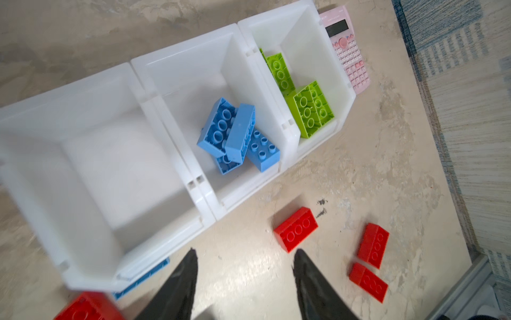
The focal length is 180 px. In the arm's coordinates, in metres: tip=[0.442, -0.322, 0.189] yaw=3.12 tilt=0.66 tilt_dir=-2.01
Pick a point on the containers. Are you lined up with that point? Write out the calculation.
Containers: pixel (180, 47)
Where the gripper would land if it went straight down: (212, 215)
Offset right in the image ≈ -0.041 m
Offset up in the image ≈ 0.163 m
Image right, in the arm's axes = (cos(yaw), sin(yaw)) = (cos(3.12), sin(3.12)) = (-1.000, 0.022)
Image up, in the arm's axes = (-sin(yaw), cos(yaw)) = (-0.022, -1.000)
Move = offset right × image right + offset up × image up = -0.041 × (-1.000, 0.022) + 0.163 × (-0.022, -1.000) = (0.037, -0.164) m
Goal = tip + move = (0.442, -0.322) + (0.037, -0.164) = (0.479, -0.486) m
Distance to move = √(0.037² + (-0.164)²) = 0.168 m
Lined up (within 0.02 m)? 0.168 ≥ 0.02, so no
